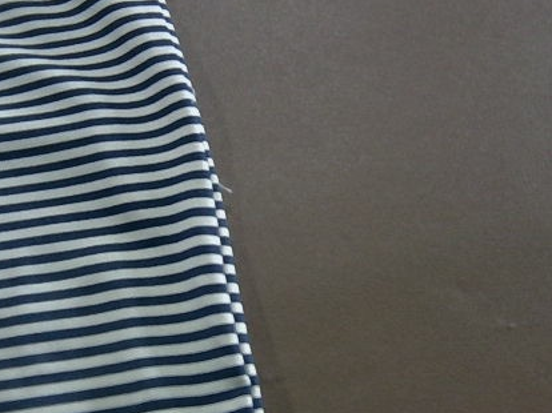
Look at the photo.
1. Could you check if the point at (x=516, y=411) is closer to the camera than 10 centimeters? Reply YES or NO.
NO
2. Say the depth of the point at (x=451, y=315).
19.2 centimeters
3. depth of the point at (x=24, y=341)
17.9 centimeters
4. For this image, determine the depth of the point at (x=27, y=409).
17.1 centimeters
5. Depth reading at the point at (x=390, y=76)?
22.5 centimeters
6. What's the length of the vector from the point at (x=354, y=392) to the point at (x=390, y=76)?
11.2 centimeters
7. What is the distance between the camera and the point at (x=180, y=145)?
20.3 centimeters
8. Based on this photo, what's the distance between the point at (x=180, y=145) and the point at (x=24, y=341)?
7.8 centimeters
